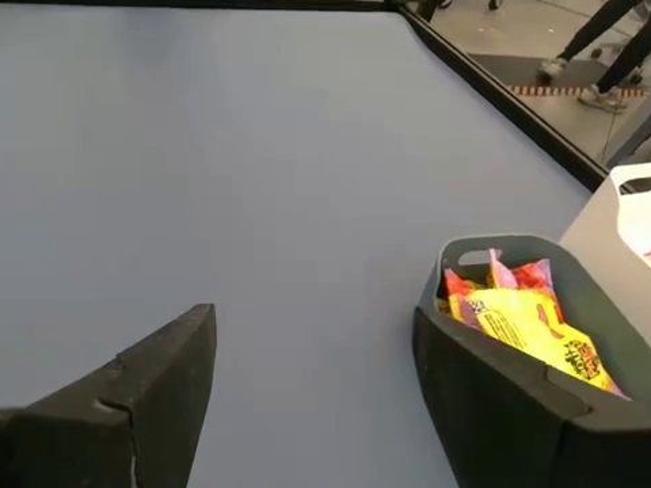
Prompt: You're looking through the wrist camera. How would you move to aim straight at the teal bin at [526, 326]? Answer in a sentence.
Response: Jog 12.7 cm to the right and 7.1 cm down.

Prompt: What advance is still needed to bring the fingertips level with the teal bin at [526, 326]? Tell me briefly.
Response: 11.6 cm or so.

